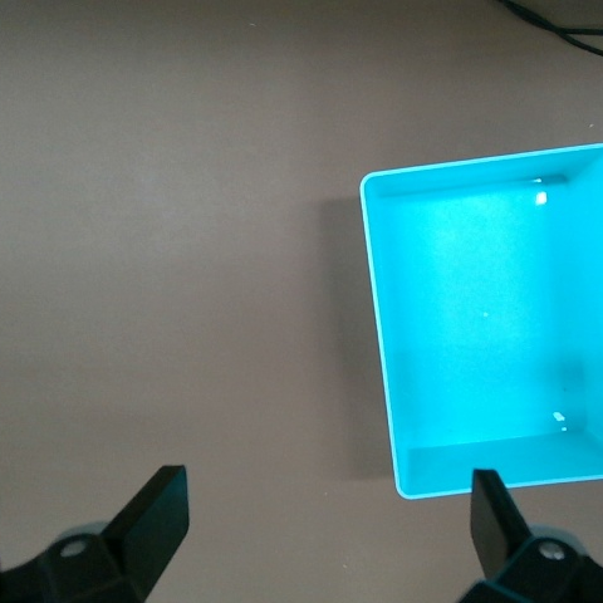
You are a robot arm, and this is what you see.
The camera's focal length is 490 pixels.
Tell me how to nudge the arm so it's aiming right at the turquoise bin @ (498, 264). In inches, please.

6.5 inches right, 2.3 inches up

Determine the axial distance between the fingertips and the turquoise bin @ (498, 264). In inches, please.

around 15.6 inches

